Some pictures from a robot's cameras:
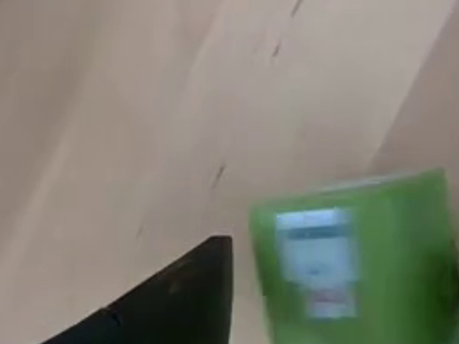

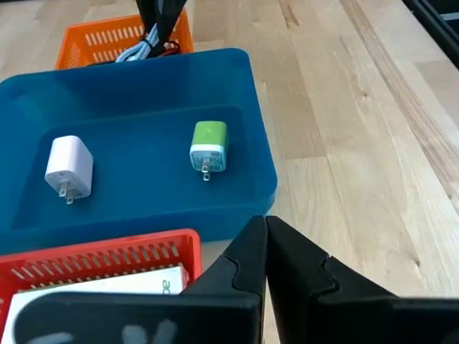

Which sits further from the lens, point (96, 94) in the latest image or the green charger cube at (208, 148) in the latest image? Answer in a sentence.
Point (96, 94) in the latest image is further.

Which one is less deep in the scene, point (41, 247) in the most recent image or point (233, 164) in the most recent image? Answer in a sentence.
The nearer one is point (41, 247) in the most recent image.

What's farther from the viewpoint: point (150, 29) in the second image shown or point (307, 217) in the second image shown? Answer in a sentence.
Point (150, 29) in the second image shown is further away.

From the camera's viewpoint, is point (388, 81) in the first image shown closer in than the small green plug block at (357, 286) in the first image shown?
no

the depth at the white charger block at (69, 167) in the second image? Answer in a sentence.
The white charger block at (69, 167) in the second image sits about 27 cm away.

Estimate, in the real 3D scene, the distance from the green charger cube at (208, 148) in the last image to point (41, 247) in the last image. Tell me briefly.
Looks like 15 cm.

